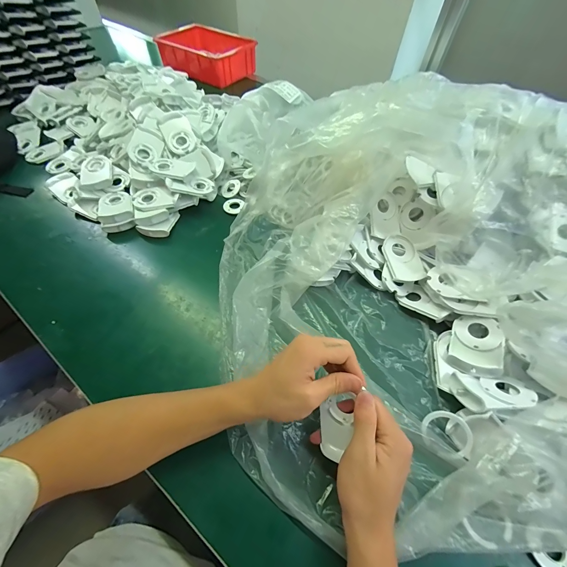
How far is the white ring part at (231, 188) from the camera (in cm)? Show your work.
Opposite edges: (220, 188), (240, 188)
True span ≈ 4.1 cm
Span in the image = 240 - 220 = 20 px
Focal length ≈ 270 px
Depth = focal length × true span / span in the image = 270 × 4.1 / 20 = 55.4 cm
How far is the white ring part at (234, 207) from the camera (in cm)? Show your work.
Opposite edges: (222, 205), (243, 205)
True span ≈ 4.2 cm
Span in the image = 243 - 222 = 21 px
Depth = focal length × true span / span in the image = 270 × 4.2 / 21 = 54.0 cm
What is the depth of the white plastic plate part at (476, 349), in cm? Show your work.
Opposite edges: (476, 316), (476, 374)
True span ≈ 7.6 cm
Span in the image = 374 - 316 = 58 px
Depth = focal length × true span / span in the image = 270 × 7.6 / 58 = 35.4 cm
